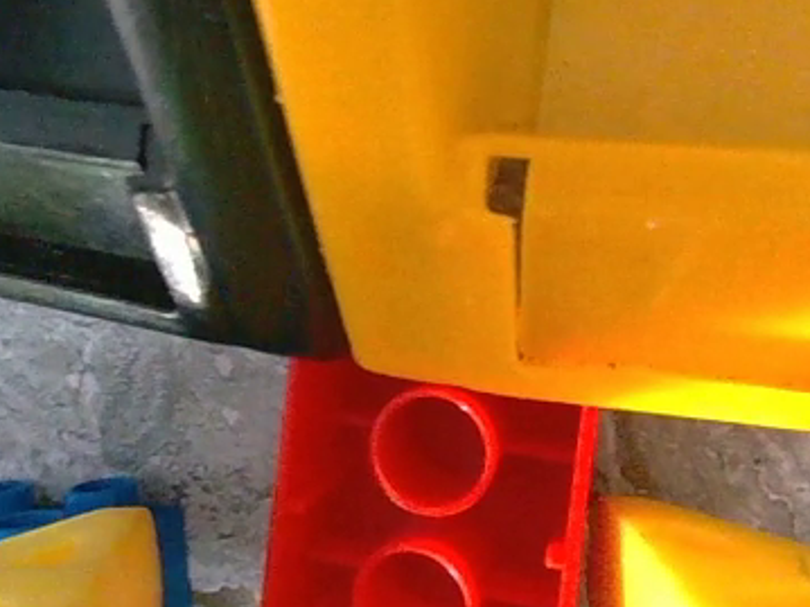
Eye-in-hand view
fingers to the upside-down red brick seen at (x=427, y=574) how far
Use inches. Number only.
0.3
